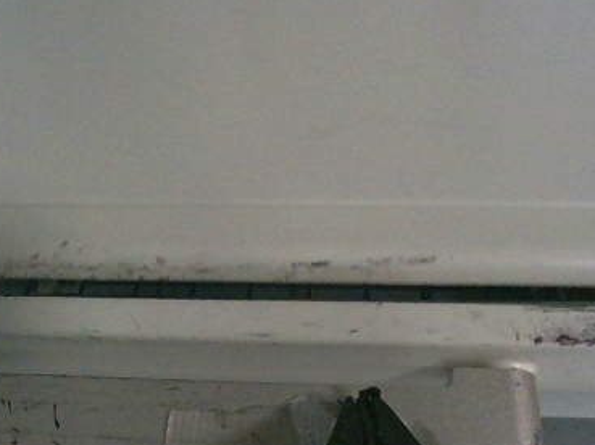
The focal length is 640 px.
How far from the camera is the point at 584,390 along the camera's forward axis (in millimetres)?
111

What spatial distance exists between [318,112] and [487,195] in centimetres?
3.3

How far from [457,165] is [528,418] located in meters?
0.041

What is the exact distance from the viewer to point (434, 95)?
115 millimetres

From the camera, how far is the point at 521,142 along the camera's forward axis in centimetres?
10.5

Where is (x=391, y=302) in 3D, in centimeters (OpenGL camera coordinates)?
(1.4, -1.2, -9.7)

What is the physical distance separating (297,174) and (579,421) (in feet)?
0.237

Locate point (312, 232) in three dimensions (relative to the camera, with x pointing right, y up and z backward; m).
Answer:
(0.002, -0.002, -0.097)

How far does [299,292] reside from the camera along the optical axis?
98 mm

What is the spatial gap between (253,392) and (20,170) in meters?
0.055

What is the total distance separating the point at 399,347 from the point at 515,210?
2.7 centimetres

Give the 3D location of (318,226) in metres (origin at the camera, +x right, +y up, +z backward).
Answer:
(0.003, -0.001, -0.097)

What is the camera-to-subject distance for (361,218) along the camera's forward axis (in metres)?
0.097

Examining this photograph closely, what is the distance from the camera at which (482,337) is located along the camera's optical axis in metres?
0.095

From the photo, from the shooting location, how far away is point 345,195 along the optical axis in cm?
9.9

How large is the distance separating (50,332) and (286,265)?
0.040 metres

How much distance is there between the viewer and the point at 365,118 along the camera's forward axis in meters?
0.111

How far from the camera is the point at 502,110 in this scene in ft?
0.363
